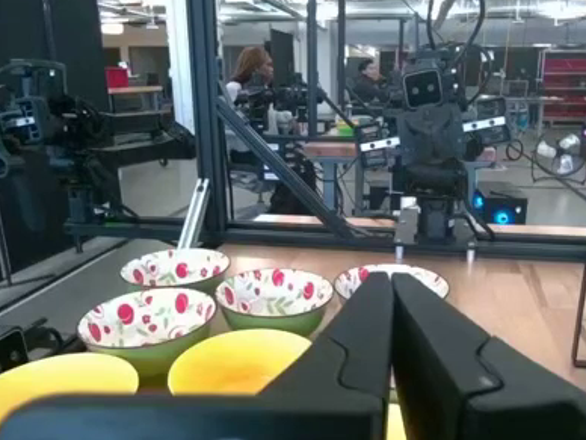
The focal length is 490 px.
farther item, the spot at pixel x=172, y=377 vs the spot at pixel x=493, y=206:
the spot at pixel x=493, y=206
farther item, the spot at pixel x=275, y=306 vs the spot at pixel x=271, y=263:
the spot at pixel x=271, y=263
farther item, the spot at pixel x=511, y=241 vs the spot at pixel x=18, y=295:
the spot at pixel x=18, y=295
